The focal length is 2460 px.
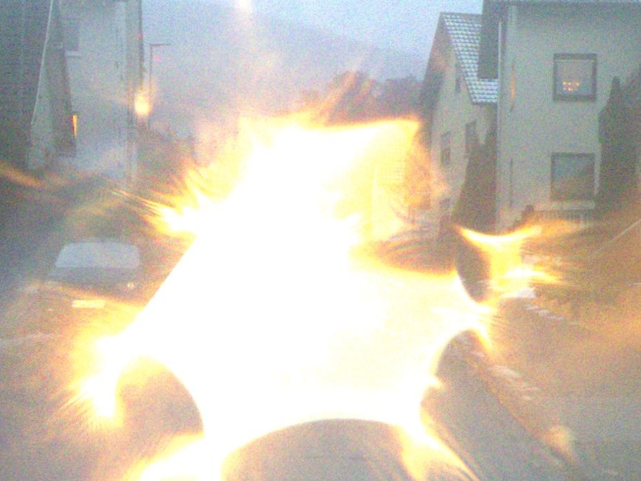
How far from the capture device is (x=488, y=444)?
60.9 feet

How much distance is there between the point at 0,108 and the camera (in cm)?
5308

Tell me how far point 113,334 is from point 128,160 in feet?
128

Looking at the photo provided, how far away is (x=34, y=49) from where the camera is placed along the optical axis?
2611 inches

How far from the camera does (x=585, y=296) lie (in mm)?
44235

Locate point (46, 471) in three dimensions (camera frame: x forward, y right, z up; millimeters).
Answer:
(16323, -1809, -1517)

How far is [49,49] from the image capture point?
66419mm

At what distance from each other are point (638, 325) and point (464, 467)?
1743 cm

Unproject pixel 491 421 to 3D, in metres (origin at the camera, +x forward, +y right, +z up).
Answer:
(20.90, 1.46, -1.53)

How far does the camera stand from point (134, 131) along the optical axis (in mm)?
77781

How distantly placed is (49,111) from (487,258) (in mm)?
13272

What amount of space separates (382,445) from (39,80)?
48447mm

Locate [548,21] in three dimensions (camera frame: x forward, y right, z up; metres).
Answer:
(68.72, 6.36, 6.10)

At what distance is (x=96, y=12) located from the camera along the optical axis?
7793 cm

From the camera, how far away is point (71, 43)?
228ft

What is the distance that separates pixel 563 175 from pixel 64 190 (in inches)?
564

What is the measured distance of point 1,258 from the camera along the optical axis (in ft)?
172
